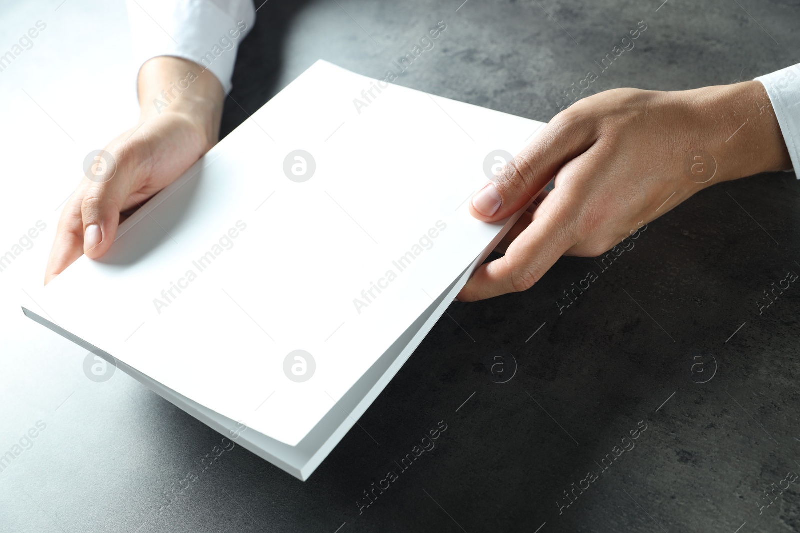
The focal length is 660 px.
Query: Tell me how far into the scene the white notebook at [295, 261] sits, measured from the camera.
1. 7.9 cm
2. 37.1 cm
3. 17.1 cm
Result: 2
